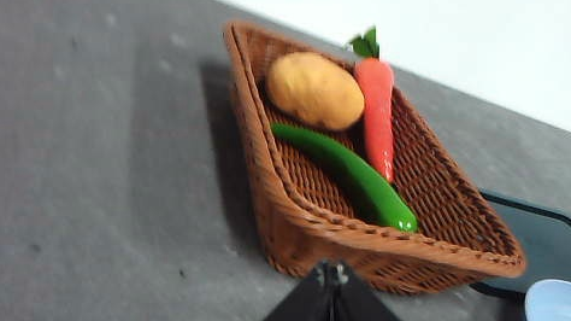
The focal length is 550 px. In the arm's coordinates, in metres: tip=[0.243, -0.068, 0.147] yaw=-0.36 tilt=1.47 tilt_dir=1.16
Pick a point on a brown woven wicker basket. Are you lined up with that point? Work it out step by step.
Brown woven wicker basket: pixel (300, 228)
Spot straight below the gripper: below the picture
Error right in the picture ≈ 0.019 m
Error up in the picture ≈ 0.139 m
Picture right, in the arm's axes = (cos(yaw), sin(yaw)) = (cos(-0.36), sin(-0.36)) = (0.936, -0.352)
Picture up, in the arm's axes = (-sin(yaw), cos(yaw)) = (0.352, 0.936)
Move = error right × picture right + error up × picture up = 0.019 × (0.936, -0.352) + 0.139 × (0.352, 0.936) = (0.067, 0.123) m
Goal = tip + move = (0.243, -0.068) + (0.067, 0.123) = (0.310, 0.055) m
Distance to move = √(0.067² + 0.123²) = 0.140 m
Lined up (within 0.02 m)? 0.140 ≥ 0.02, so no
